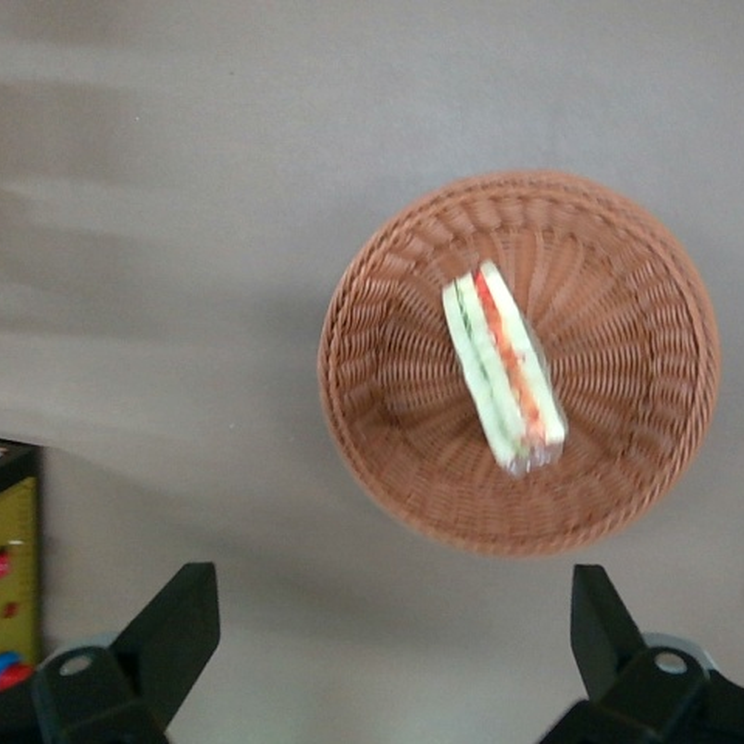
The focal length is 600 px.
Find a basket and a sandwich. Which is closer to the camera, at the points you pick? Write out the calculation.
Basket: at (626, 310), depth ≈ 46.8 cm
Sandwich: at (502, 372), depth ≈ 39.8 cm
Depths: 39.8 < 46.8
Answer: sandwich
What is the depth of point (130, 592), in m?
0.567
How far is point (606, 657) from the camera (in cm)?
11.6
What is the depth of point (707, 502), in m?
0.520
